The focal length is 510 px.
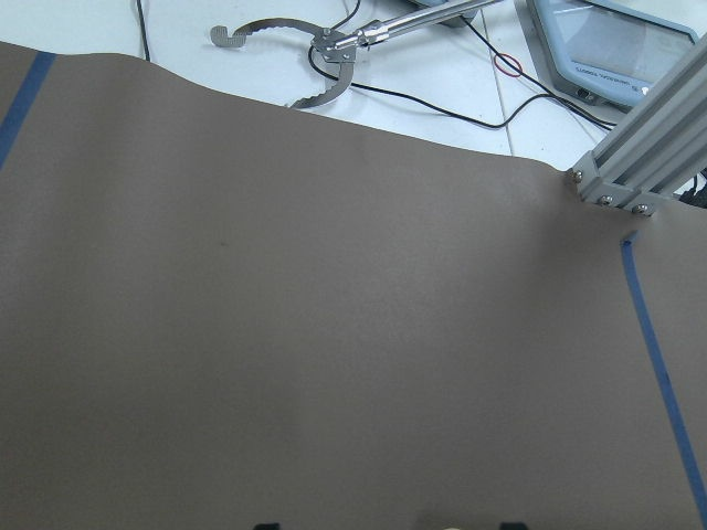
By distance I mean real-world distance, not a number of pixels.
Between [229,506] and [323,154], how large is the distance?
0.214 metres

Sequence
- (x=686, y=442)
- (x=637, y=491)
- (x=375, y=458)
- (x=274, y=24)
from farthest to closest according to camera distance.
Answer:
(x=274, y=24)
(x=686, y=442)
(x=637, y=491)
(x=375, y=458)

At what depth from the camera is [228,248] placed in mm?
278

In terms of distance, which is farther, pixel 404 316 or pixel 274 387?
pixel 404 316

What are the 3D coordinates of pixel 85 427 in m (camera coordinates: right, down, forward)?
(-0.112, 0.067, 0.215)

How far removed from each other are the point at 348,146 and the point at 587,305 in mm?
189

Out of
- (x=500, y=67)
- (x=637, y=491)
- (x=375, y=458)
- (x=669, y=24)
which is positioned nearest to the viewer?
(x=375, y=458)

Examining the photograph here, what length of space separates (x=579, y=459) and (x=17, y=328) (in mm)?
285

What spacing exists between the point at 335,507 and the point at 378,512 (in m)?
0.020

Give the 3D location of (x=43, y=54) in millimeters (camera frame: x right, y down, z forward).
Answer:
(-187, -129, 308)

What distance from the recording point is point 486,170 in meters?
0.373

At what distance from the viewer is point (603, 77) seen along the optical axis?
0.666 metres

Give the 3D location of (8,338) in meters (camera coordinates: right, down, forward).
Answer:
(-0.151, 0.031, 0.223)

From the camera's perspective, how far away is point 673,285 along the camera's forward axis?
371 mm

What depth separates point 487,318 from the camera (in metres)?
0.307

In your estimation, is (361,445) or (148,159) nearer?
(361,445)

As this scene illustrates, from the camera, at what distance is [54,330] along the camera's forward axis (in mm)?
231

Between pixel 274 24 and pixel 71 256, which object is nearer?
pixel 71 256

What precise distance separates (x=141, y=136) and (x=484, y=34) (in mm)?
537

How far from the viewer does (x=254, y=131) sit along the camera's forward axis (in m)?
0.326

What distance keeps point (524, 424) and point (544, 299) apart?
3.39 inches

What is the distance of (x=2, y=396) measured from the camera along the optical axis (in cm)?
21.1

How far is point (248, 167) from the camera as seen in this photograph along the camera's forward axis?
0.311 meters
